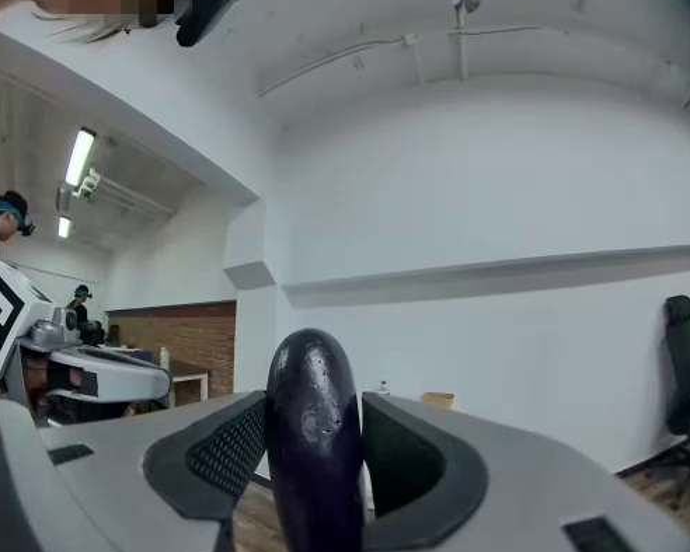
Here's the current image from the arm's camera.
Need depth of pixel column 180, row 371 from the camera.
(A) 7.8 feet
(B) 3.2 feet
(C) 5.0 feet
(C) 5.0 feet
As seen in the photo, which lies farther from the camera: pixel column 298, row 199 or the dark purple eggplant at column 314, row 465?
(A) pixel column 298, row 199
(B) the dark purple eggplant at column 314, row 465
(A) pixel column 298, row 199
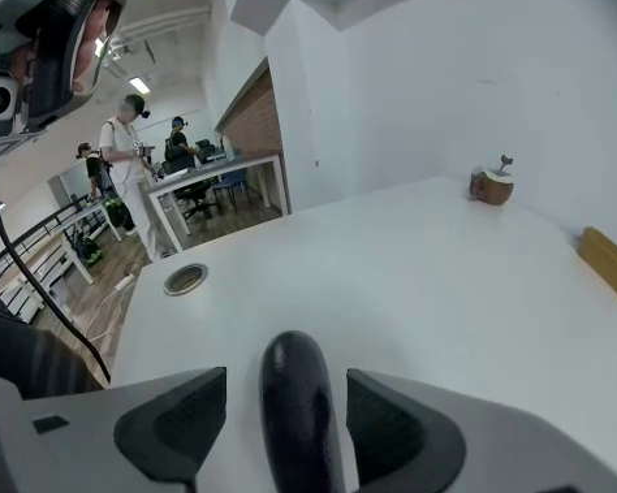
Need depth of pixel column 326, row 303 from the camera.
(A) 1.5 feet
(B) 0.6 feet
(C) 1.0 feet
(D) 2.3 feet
(B) 0.6 feet
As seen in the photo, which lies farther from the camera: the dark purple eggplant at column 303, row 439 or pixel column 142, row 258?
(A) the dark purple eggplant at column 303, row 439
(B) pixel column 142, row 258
(B) pixel column 142, row 258
